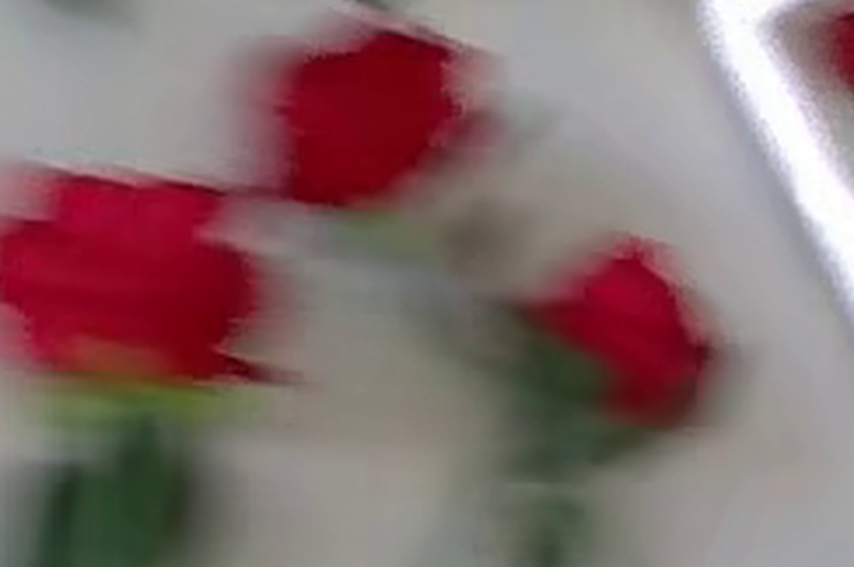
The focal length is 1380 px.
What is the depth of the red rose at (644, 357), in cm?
57.6
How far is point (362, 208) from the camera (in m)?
0.487
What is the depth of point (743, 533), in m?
0.645
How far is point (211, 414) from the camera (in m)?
0.442
